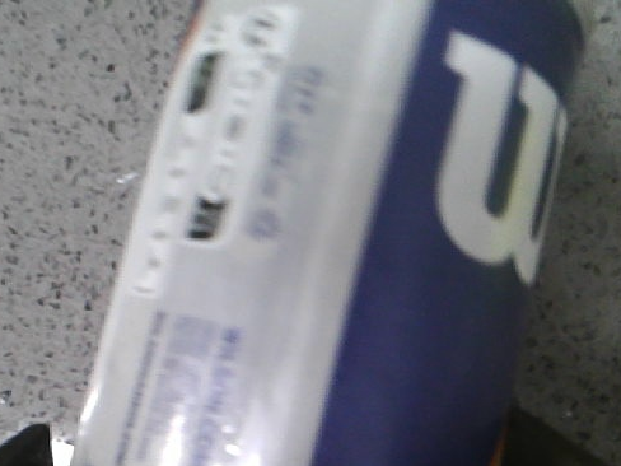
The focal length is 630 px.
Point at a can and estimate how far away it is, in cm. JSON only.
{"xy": [288, 446], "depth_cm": 7.9}
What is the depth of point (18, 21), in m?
0.181
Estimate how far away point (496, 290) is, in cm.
8.7
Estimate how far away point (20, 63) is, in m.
0.178
